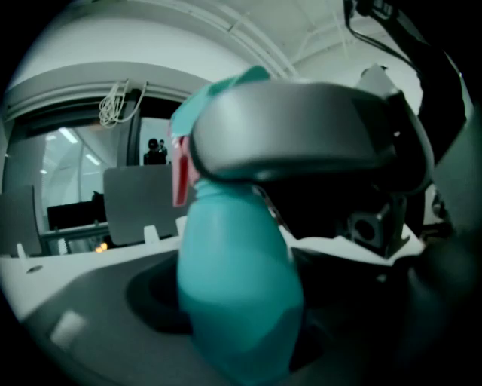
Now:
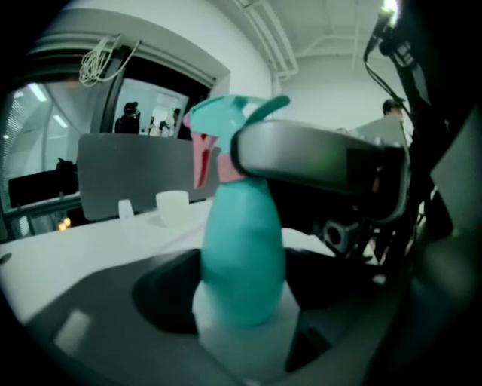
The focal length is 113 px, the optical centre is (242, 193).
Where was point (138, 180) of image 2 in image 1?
[161, 207]
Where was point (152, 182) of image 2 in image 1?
[175, 207]
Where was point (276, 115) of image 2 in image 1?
hidden
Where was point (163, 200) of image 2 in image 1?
[182, 224]
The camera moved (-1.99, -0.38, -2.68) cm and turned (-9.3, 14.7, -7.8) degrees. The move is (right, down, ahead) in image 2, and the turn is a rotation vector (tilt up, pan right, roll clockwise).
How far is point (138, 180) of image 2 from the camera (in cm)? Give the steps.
Match in image 1: (161, 207)
Lens distortion: too large to triangulate
Depth ≈ 27.0 cm
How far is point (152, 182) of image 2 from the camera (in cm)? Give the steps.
Match in image 1: (175, 207)
Lens distortion: too large to triangulate
Depth ≈ 30.6 cm
